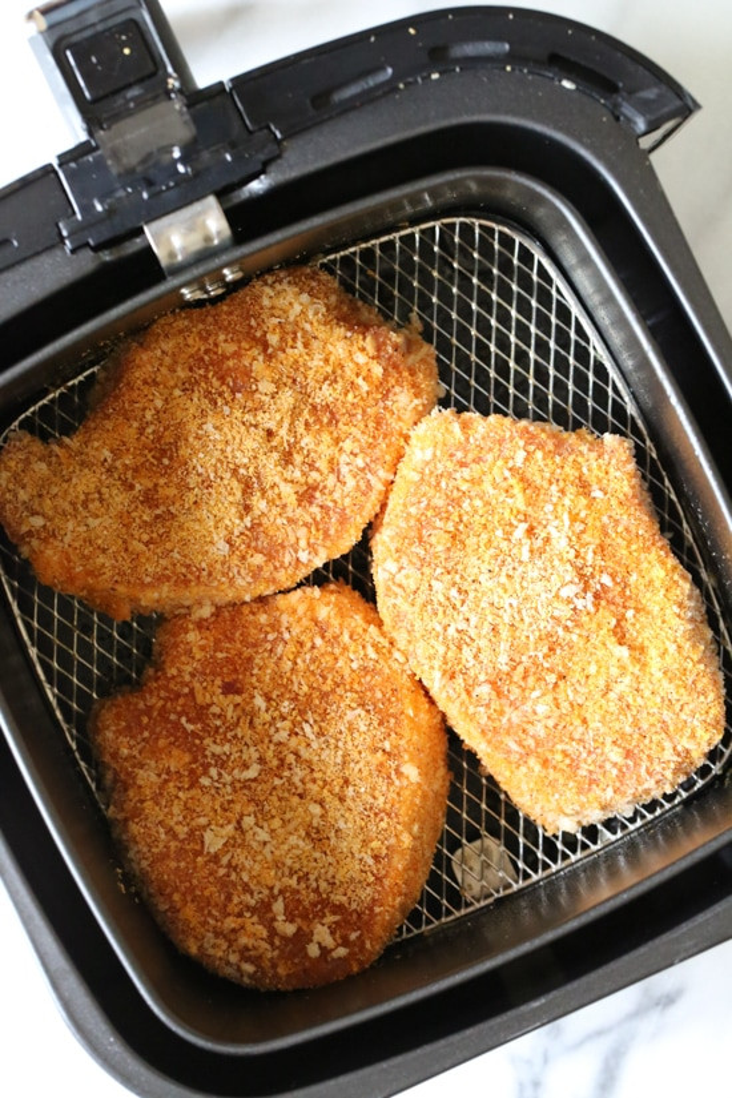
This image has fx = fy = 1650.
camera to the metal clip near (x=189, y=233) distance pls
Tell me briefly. The metal clip near (x=189, y=233) lies at roughly 51.7 cm from the camera.
